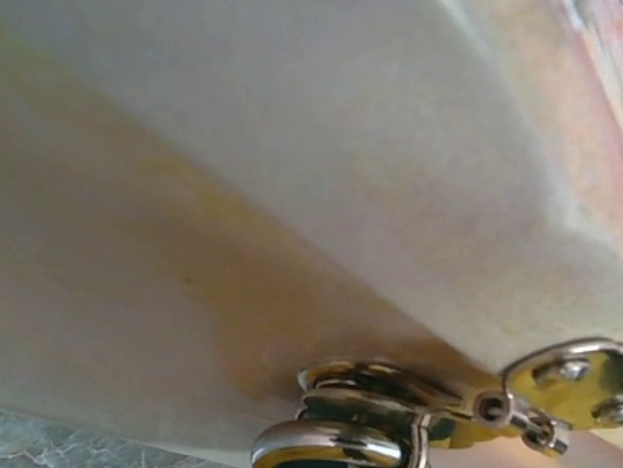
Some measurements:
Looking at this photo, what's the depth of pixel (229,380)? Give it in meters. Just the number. 0.087
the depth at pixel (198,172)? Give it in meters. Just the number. 0.051
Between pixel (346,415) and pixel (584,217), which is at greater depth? pixel (346,415)
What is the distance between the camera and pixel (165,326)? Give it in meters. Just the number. 0.076
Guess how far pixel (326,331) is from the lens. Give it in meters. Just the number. 0.070
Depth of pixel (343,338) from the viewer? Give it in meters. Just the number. 0.071
